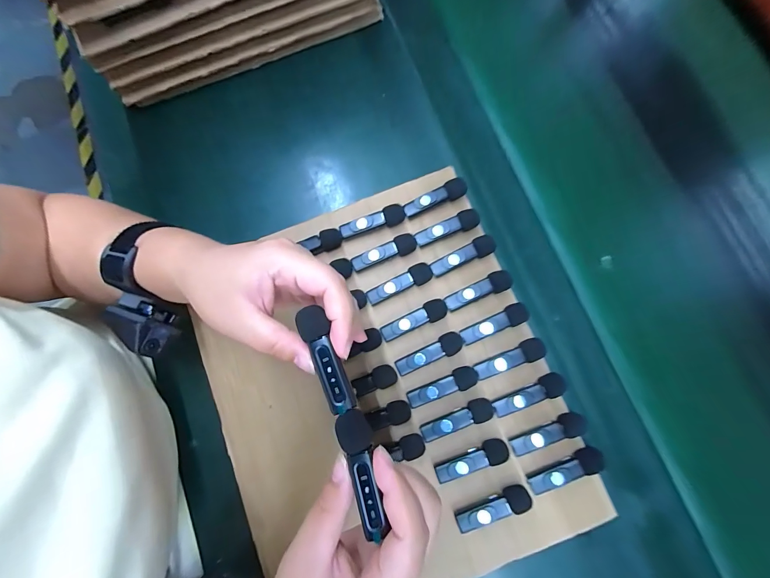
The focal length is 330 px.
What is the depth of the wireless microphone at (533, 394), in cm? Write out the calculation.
Edges: (494, 408), (564, 380)
Actual size across the view ≈ 6.7 cm
Apparent size = √((564 − 494)² + (408 − 380)²) = 75 px
Depth = focal length × actual size ÷ apparent size = 330 × 6.7 ÷ 75 = 29.5 cm
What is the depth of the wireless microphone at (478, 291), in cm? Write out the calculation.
Edges: (444, 303), (510, 276)
Actual size across the view ≈ 6.6 cm
Apparent size = √((510 − 444)² + (303 − 276)²) = 71 px
Depth = focal length × actual size ÷ apparent size = 330 × 6.6 ÷ 71 = 30.7 cm
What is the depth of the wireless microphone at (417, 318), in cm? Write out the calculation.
Edges: (382, 336), (445, 304)
Actual size across the view ≈ 6.7 cm
Apparent size = √((445 − 382)² + (336 − 304)²) = 71 px
Depth = focal length × actual size ÷ apparent size = 330 × 6.7 ÷ 71 = 31.1 cm
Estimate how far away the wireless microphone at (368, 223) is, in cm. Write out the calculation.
Edges: (341, 235), (404, 210)
Actual size across the view ≈ 6.7 cm
Apparent size = √((404 − 341)² + (235 − 210)²) = 68 px
Depth = focal length × actual size ÷ apparent size = 330 × 6.7 ÷ 68 = 32.5 cm
